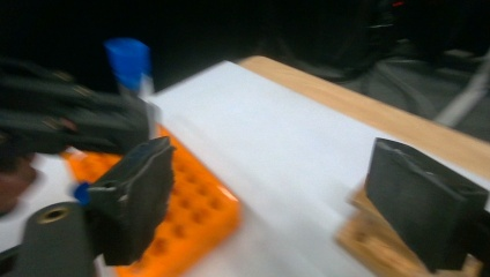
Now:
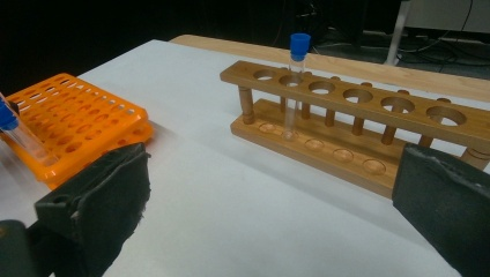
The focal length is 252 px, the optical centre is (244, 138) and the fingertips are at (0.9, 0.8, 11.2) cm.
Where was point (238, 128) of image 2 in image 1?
[346, 244]
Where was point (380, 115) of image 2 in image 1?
out of view
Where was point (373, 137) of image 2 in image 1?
out of view
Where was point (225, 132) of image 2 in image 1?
[327, 238]
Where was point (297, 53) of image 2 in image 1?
out of view
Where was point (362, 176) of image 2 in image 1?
out of view
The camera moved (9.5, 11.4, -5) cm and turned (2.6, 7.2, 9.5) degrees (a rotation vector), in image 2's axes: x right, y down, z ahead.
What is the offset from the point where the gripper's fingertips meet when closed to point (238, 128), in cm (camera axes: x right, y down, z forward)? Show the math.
Same point in image 1: (346, 244)
Lens distortion: small
Without the rotation = (346, 244) rotated by (-2.6, -7.2, -9.5) degrees = (329, 237)
Shift in y = 237 - 128 = 109 px
Pixels from centre = 237 - 138 = 99 px
Depth = (focal length * move down - pixels from centre * move ahead) / shift = (252 * 11.4 - 99 * (-5)) / 109 = (2872.8 - (-495)) / 109 = 3367.8 / 109 = 30.9 cm
Right of the camera = (x - centre x) * depth / focal length = (238 - 244) * 30.9 / 252 = -0.7 cm
Down from the camera = (y - centre y) * depth / focal length = (128 - 138) * 30.9 / 252 = -1.2 cm
Offset = (right, down, depth) - fingertips = (-0.7, -1.2, 30.9) - (0.9, 0.8, 11.2) = (-1.6, -2.0, 19.7) cm
Between the fingers? no
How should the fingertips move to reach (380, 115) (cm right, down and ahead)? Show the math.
Same point in image 1: out of view, so can't triangulate
Depth: about 18.4 cm
Right of the camera: about 10.1 cm
Down from the camera: about -1.7 cm
Offset = (right, down, depth) - fingertips = (10.1, -1.7, 18.4) - (0.9, 0.8, 11.2) = (9.2, -2.5, 7.2) cm
Between the fingers? no
